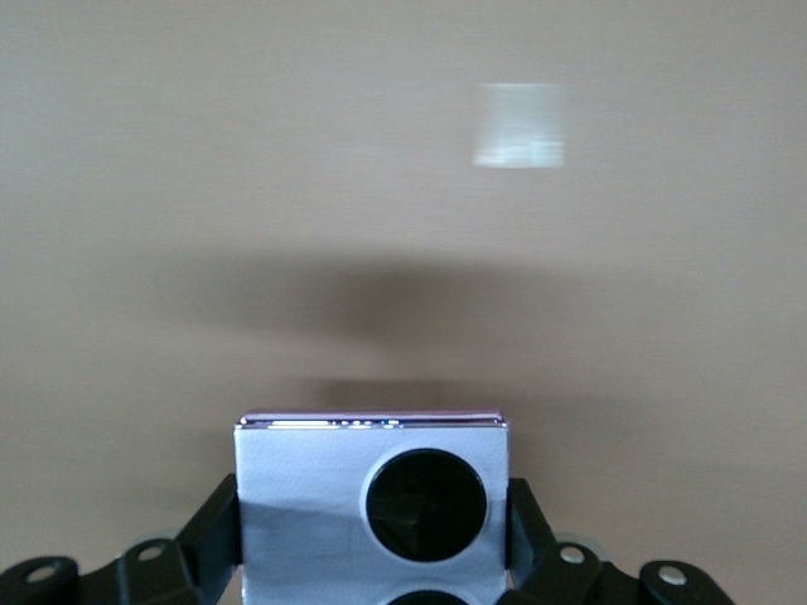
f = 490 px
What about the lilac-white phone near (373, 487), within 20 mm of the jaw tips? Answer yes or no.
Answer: No
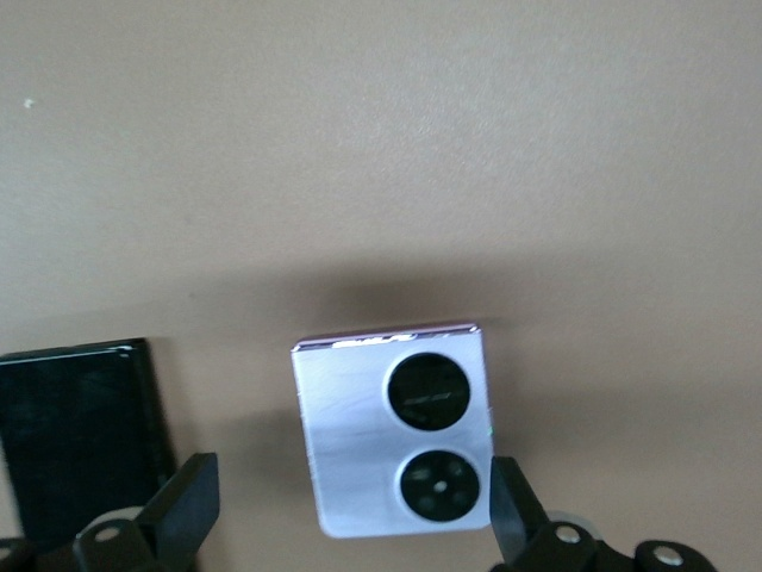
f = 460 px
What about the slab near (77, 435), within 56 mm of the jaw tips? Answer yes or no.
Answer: No
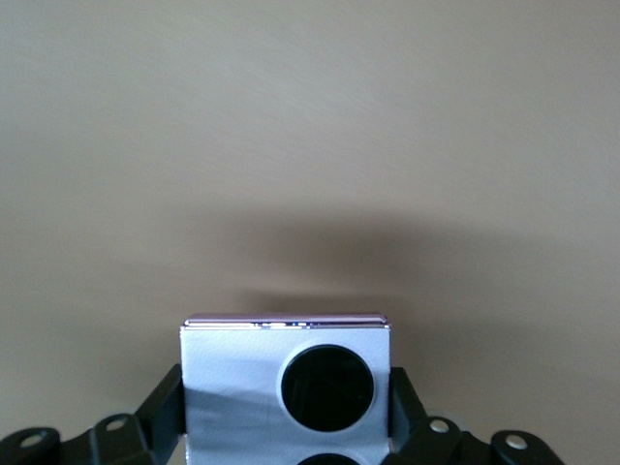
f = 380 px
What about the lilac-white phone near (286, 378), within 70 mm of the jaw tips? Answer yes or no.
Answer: Yes
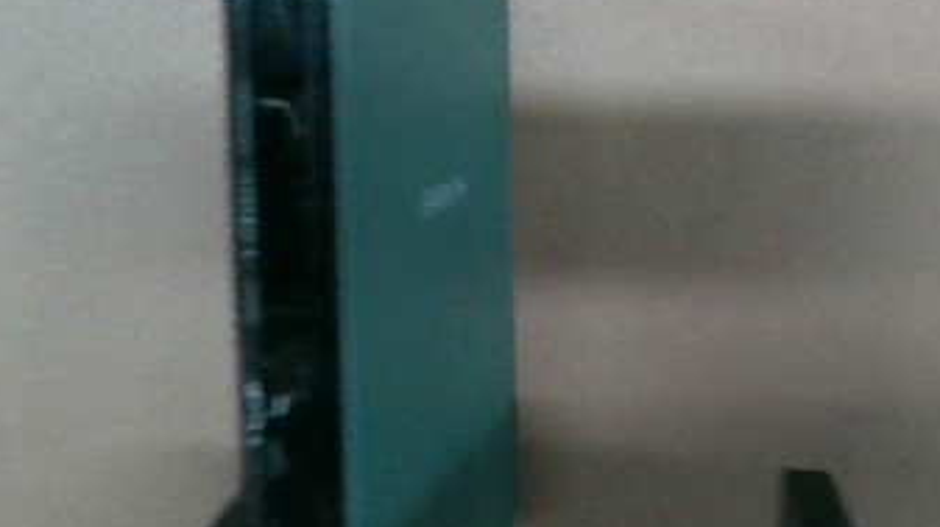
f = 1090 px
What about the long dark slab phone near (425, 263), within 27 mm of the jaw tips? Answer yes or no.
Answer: No
